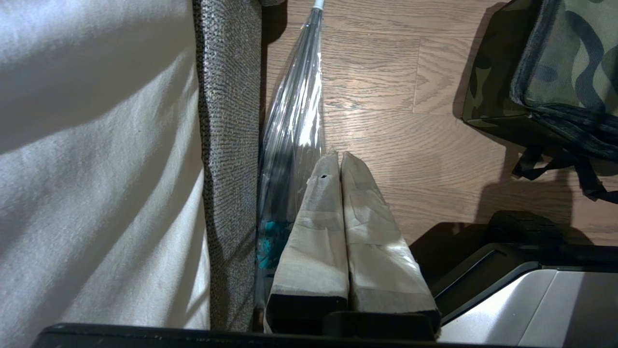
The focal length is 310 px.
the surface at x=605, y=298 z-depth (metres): 0.33
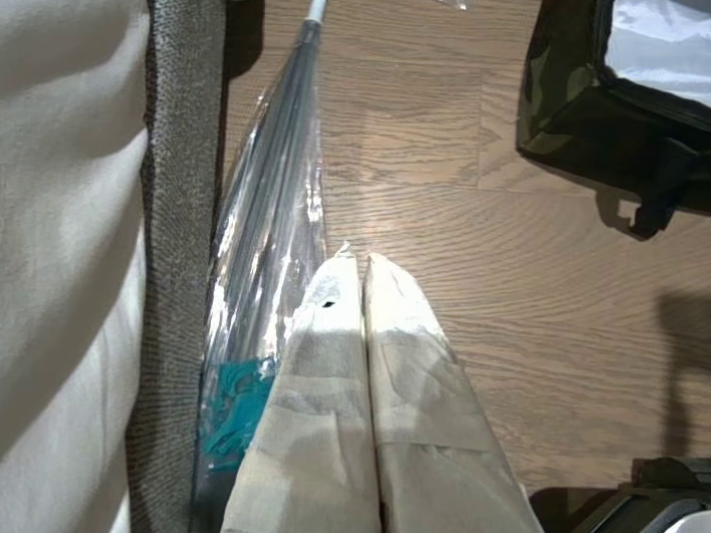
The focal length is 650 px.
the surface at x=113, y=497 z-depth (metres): 0.28
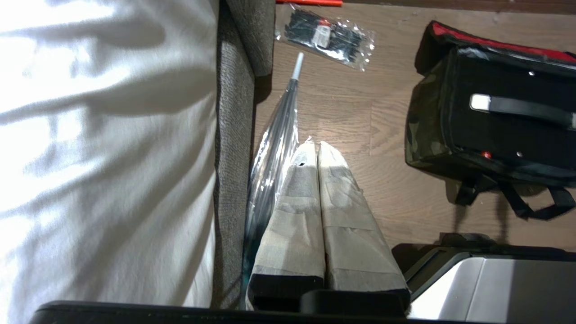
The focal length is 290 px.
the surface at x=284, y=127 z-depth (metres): 0.66
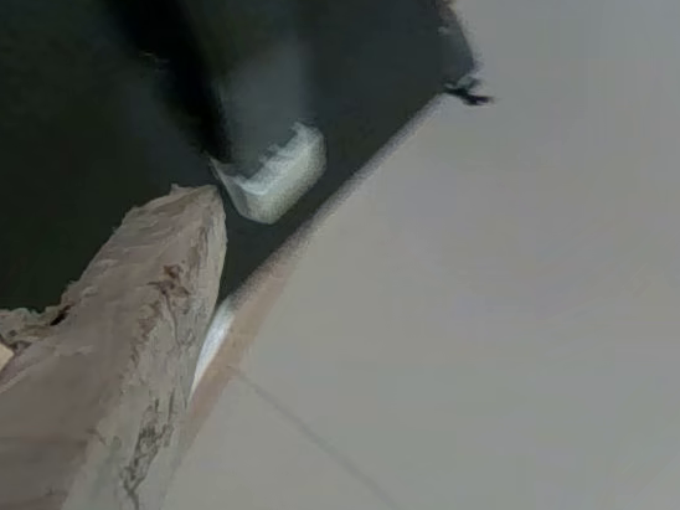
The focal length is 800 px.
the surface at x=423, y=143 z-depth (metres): 0.57
